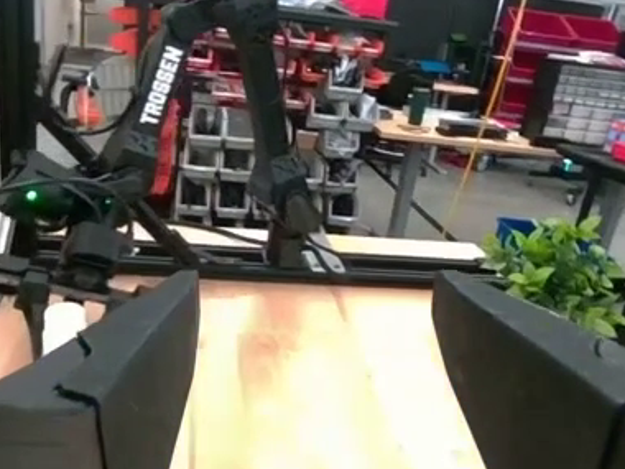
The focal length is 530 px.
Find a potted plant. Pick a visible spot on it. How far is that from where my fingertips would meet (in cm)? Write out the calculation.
Where the fingertips would meet: pixel (314, 290), depth: about 10.9 cm
Potted plant: pixel (553, 264), depth: about 60.7 cm
Ahead = object depth - fingertip depth = 60.7 - 10.9 = 49.8 cm
Right of the fingertips: about 32.3 cm
Down from the fingertips: about 5.6 cm
Total distance = sqrt(ahead^2 + right^2 + down^2) = sqrt(49.8^2 + 32.3^2 + 5.6^2) = 59.6 cm
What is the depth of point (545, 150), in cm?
231.8
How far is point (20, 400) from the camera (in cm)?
5.7
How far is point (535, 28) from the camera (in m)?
4.117
